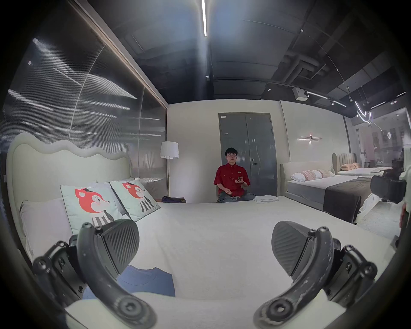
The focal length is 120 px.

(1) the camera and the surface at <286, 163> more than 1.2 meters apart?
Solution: yes
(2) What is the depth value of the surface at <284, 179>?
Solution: 2.61 meters
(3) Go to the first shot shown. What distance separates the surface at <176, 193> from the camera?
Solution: 2.85 meters
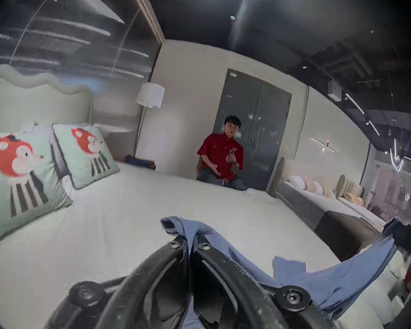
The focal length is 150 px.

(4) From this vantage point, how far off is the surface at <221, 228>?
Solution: 0.62 meters
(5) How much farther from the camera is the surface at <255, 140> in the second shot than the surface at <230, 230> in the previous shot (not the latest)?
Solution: 2.08 meters
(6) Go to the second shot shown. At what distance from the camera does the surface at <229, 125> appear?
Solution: 1.67 meters
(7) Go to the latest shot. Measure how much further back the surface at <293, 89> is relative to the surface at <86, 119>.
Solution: 1.58 meters
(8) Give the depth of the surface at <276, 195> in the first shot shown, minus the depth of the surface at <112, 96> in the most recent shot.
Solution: 1.38 meters
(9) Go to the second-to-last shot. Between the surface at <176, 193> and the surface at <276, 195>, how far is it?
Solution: 2.58 meters
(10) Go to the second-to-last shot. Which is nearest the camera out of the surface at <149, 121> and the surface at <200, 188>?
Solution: the surface at <149, 121>
